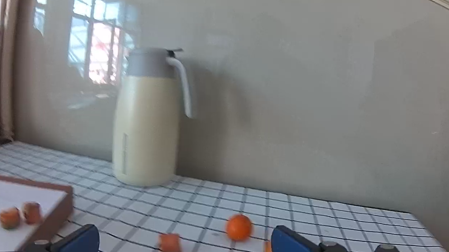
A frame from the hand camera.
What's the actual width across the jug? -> 0.129 m
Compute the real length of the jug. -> 0.269 m
